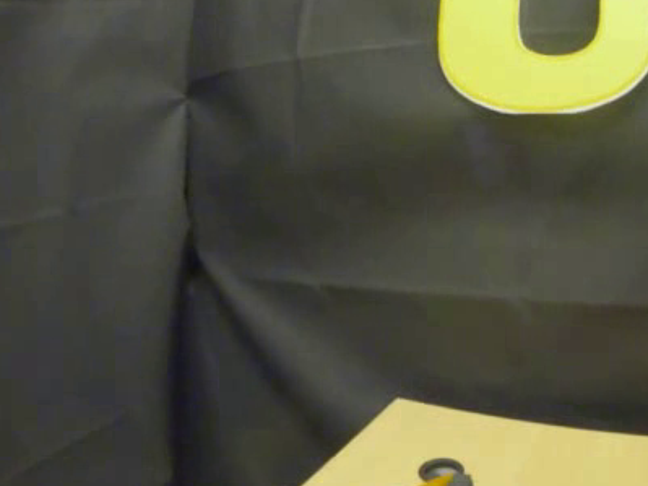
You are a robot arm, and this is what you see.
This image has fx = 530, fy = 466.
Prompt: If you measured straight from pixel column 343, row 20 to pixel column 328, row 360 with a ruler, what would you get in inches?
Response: 26.0 inches.

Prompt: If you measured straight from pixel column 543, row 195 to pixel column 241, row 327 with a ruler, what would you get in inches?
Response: 26.7 inches.

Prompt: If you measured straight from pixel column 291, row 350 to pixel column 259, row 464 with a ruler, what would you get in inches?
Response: 16.3 inches.

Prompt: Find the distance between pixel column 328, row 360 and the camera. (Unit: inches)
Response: 37.1 inches.

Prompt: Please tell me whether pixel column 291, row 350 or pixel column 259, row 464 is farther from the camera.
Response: Pixel column 259, row 464.

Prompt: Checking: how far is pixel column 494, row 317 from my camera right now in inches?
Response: 28.9 inches.

